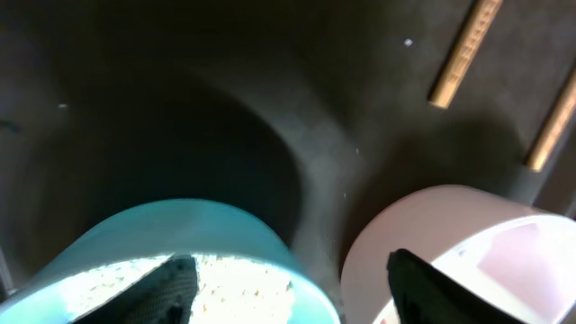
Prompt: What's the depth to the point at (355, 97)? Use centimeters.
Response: 12.1 centimeters.

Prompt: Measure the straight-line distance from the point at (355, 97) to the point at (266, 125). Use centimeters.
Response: 3.8 centimeters.

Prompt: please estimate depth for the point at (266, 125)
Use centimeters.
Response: 11.6 centimeters.

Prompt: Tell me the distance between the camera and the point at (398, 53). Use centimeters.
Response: 11.7 centimeters.

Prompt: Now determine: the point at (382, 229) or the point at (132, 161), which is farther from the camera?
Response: The point at (382, 229).

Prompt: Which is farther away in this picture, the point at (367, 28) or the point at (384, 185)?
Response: The point at (384, 185).

